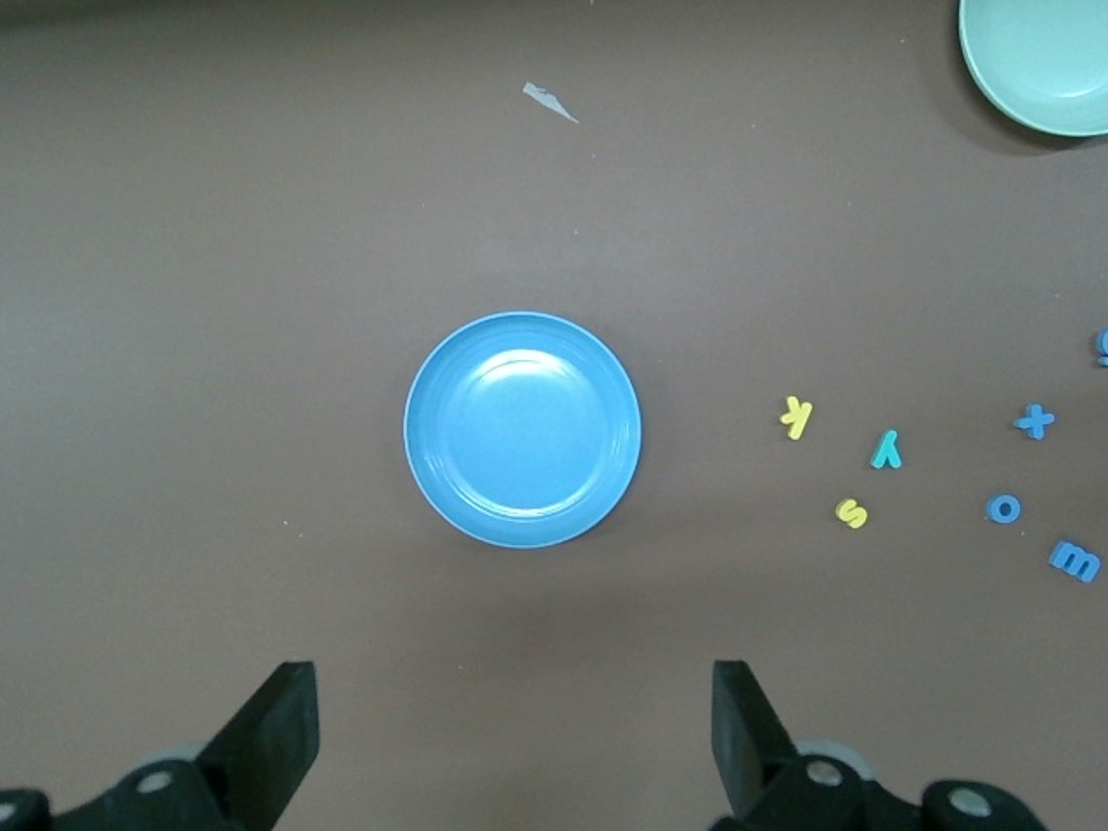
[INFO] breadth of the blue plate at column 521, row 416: 8 in.
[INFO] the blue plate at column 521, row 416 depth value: 23 in.
